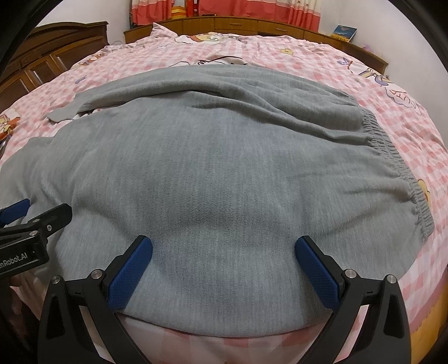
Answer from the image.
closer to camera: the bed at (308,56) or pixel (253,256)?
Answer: pixel (253,256)
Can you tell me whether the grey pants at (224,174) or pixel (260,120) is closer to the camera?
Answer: the grey pants at (224,174)
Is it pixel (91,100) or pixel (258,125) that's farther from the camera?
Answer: pixel (91,100)
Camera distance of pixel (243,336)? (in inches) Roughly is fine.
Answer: 3 in
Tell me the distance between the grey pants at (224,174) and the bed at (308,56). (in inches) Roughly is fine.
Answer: 24 in
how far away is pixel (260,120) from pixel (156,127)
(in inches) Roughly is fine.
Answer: 4 in
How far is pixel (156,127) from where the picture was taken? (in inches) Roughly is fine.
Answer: 5 in
